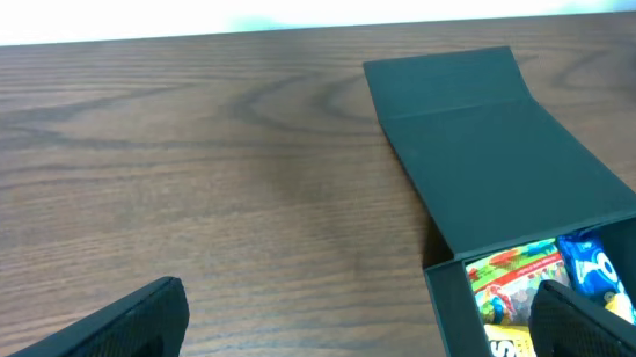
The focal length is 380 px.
how far ahead along the gripper direction is the blue packet at (593, 276)
Answer: ~20.2 cm
What's the approach-axis offset to the colourful gummy packet at (509, 274) from the fingertips?
Answer: ~20.1 cm
is the gripper right of the blue packet at (593, 276)
Reply YES or NO.
Answer: NO
Is the colourful gummy packet at (509, 274) further left than the gripper is? Reply YES or NO.
Answer: NO
